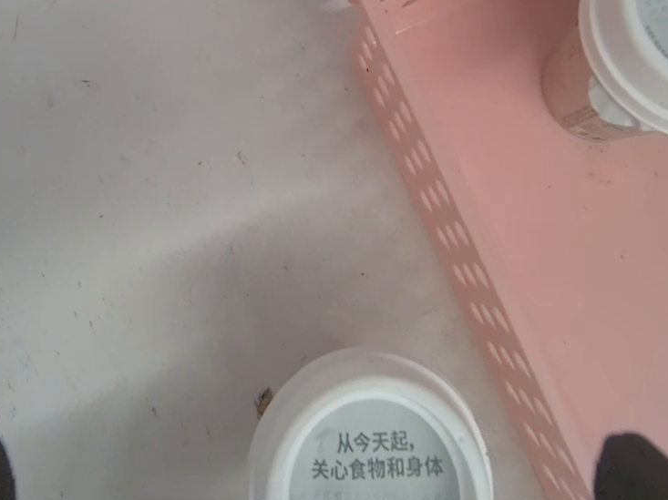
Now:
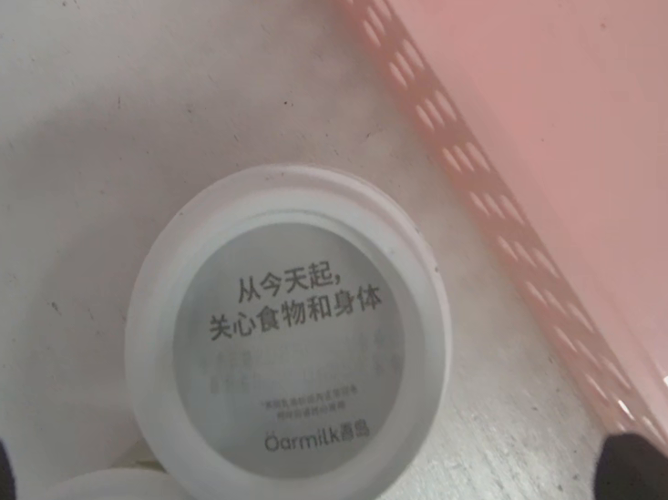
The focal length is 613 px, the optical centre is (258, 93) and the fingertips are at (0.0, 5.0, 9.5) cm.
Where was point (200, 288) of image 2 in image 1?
[312, 438]
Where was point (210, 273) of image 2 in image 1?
[320, 428]
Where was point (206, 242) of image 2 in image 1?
[322, 406]
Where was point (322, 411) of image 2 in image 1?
out of view
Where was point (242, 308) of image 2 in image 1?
[338, 457]
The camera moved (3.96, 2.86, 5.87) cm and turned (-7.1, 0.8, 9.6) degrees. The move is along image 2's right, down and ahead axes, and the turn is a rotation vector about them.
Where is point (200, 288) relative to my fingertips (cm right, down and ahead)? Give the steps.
Same point in image 1: (312, 438)
Lens distortion: small
Corrected for the turn = (312, 438) rotated by (7.1, -0.8, -9.6) degrees = (348, 332)
Parallax in x = 348 − 200 = 148 px
Pixels from centre = 348 − 258 = 90 px
Depth = (focal length × move right − pixels from centre × move ahead) ÷ parallax = (613 × 3.96 − 90 × 5.87) ÷ 148 = (2427.48 − 528.3) ÷ 148 = 1899.18 ÷ 148 = 12.8 cm
Right of the camera ≈ -1.2 cm
Down from the camera ≈ 3.8 cm
Offset = (right, down, depth) − fingertips = (-1.2, 3.8, 12.8) − (0.0, 5.0, 9.5) = (-1.2, -1.2, 3.3) cm
Would the fingertips close on that exact spot? no
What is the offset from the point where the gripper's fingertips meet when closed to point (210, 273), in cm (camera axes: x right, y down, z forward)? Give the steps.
Same point in image 1: (320, 428)
Lens distortion: small
Corrected for the turn = (320, 428) rotated by (7.1, -0.8, -9.6) degrees = (354, 322)
Parallax in x = 354 − 210 = 144 px
Pixels from centre = 354 − 258 = 96 px
Depth = (focal length × move right − pixels from centre × move ahead) ÷ parallax = (613 × 3.96 − 96 × 5.87) ÷ 144 = (2427.48 − 563.52) ÷ 144 = 1863.96 ÷ 144 = 12.9 cm
Right of the camera ≈ -1.0 cm
Down from the camera ≈ 3.6 cm
Offset = (right, down, depth) − fingertips = (-1.0, 3.6, 12.9) − (0.0, 5.0, 9.5) = (-1.0, -1.4, 3.4) cm
Would the fingertips close on that exact spot? no
